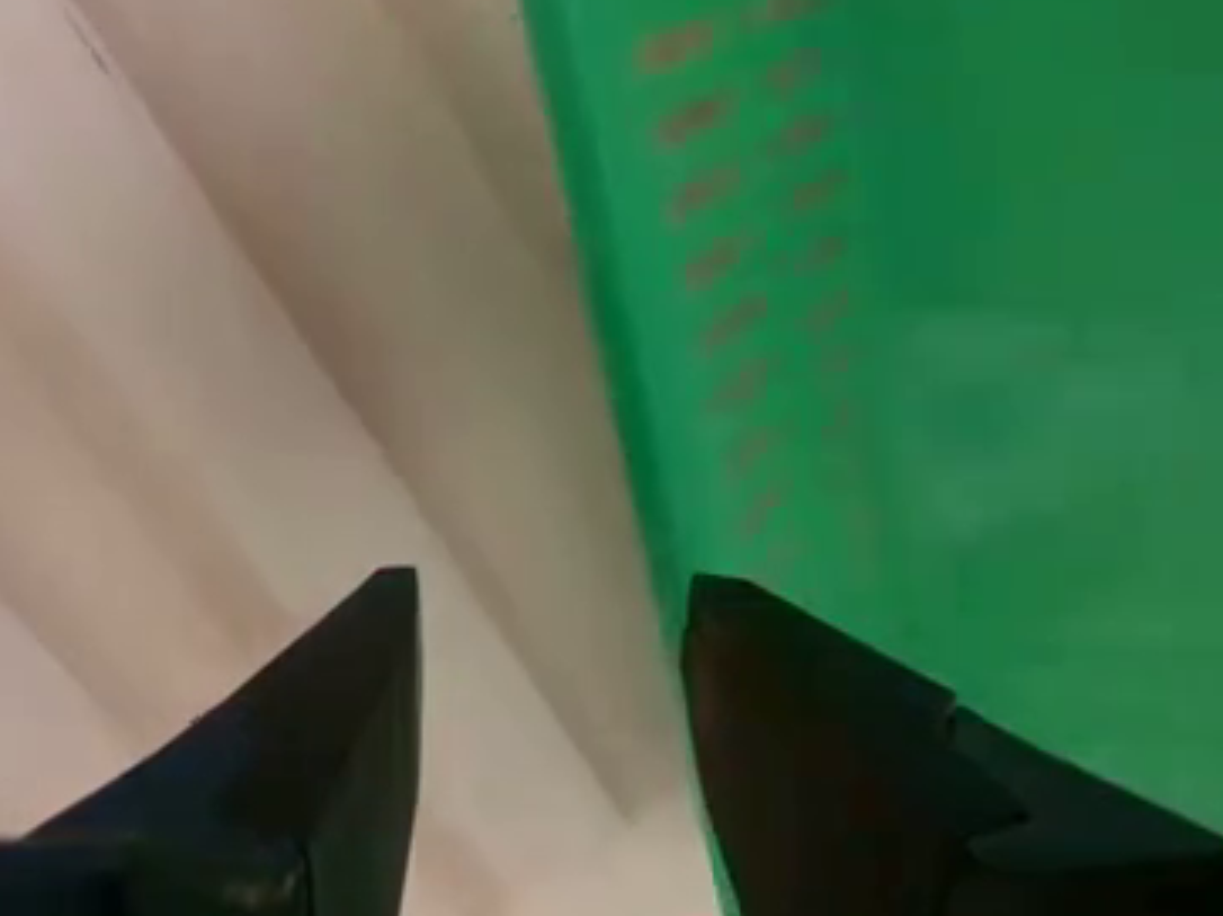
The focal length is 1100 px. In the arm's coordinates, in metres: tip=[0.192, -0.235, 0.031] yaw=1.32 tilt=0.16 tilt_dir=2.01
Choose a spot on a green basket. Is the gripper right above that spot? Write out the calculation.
Green basket: pixel (1052, 86)
Going straight down, the gripper lands at: (493, 469)
Error right in the image ≈ 0.071 m
Error up in the image ≈ 0.051 m
Image right, in the arm's axes = (cos(yaw), sin(yaw)) = (cos(1.32), sin(1.32)) = (0.248, 0.969)
Image up, in the arm's axes = (-sin(yaw), cos(yaw)) = (-0.969, 0.248)
Move = error right × image right + error up × image up = 0.071 × (0.248, 0.969) + 0.051 × (-0.969, 0.248) = (-0.032, 0.081) m
Goal = tip + move = (0.192, -0.235) + (-0.032, 0.081) = (0.160, -0.154) m
Length of the move = √((-0.032)² + 0.081²) = 0.087 m
Lined up (within 0.02 m)? 0.087 ≥ 0.02, so no
